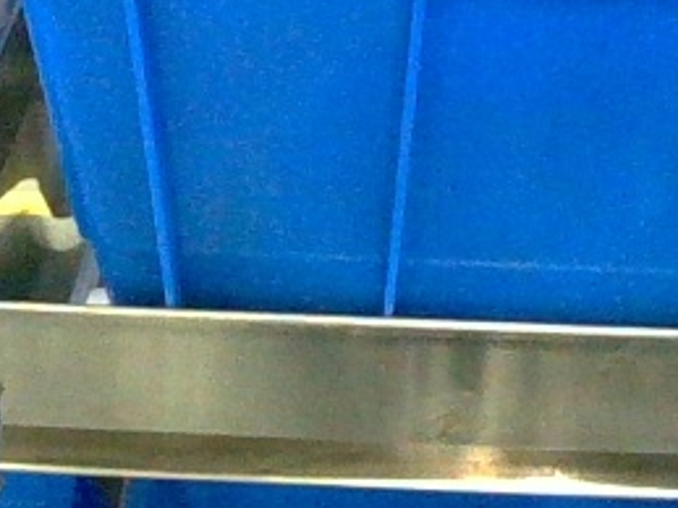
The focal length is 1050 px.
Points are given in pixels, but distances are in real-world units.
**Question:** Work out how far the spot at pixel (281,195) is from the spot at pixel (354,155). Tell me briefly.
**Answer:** About 0.025 m apart.

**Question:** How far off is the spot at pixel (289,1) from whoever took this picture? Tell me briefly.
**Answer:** It's 0.233 m away.

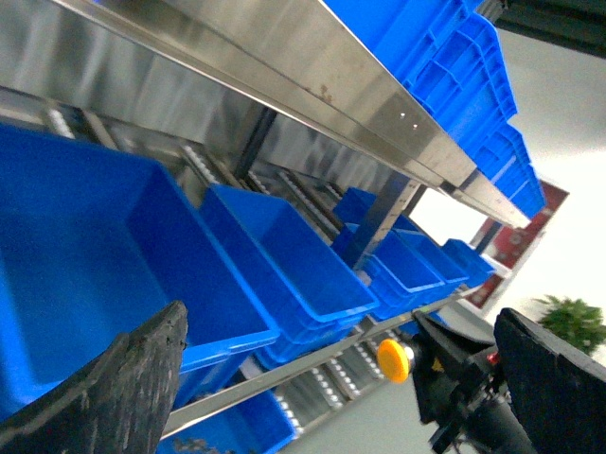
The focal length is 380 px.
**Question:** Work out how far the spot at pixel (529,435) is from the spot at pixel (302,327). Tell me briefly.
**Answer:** About 0.662 m apart.

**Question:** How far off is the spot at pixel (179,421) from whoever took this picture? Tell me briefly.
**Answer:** It's 0.588 m away.

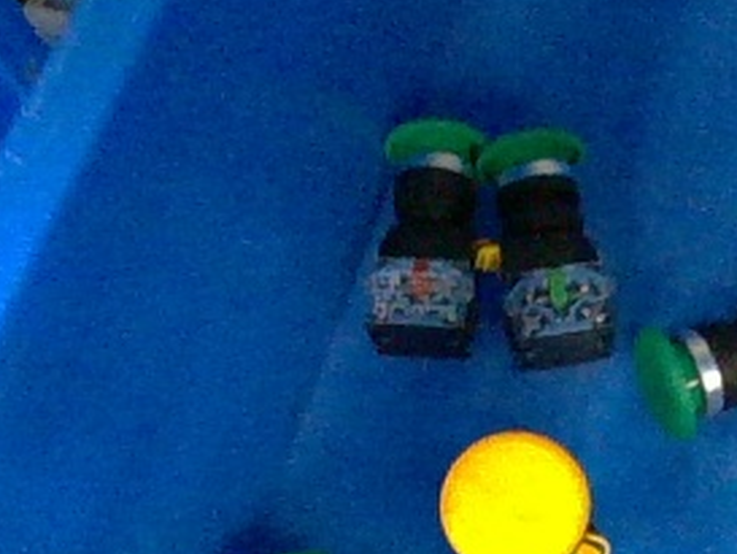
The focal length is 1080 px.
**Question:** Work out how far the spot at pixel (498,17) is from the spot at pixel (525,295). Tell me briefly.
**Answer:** About 0.139 m apart.

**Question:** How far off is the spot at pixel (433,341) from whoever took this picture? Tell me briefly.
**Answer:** It's 0.350 m away.

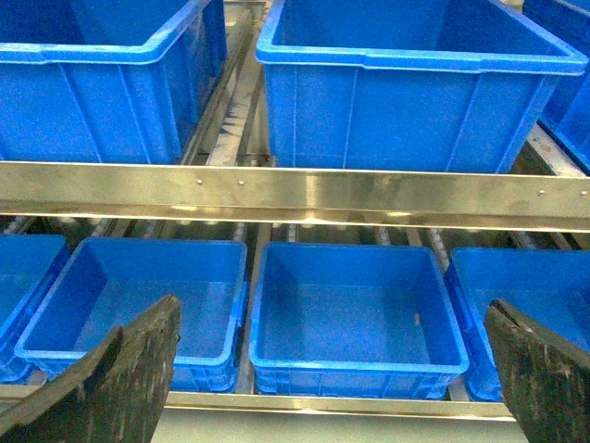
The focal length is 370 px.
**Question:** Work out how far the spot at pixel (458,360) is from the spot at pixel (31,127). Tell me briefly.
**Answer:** About 0.789 m apart.

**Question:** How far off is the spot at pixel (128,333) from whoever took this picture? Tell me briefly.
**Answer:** It's 0.081 m away.

